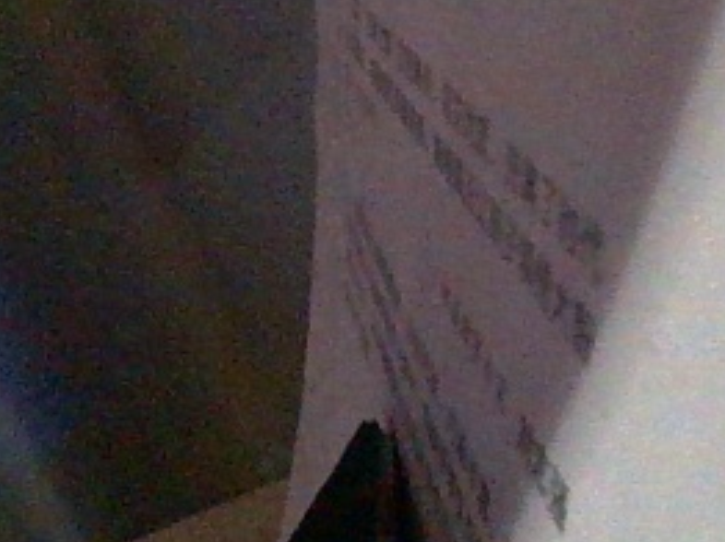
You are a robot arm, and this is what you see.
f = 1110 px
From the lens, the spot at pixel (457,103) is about 0.082 m away.
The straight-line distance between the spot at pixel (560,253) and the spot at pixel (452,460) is 0.025 m.
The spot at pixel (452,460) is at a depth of 0.087 m.
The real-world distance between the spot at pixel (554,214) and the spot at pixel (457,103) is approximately 0.017 m.
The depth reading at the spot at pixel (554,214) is 0.068 m.
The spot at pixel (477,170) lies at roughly 0.079 m from the camera.
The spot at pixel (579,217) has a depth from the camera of 0.065 m.
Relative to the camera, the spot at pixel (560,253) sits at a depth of 0.068 m.
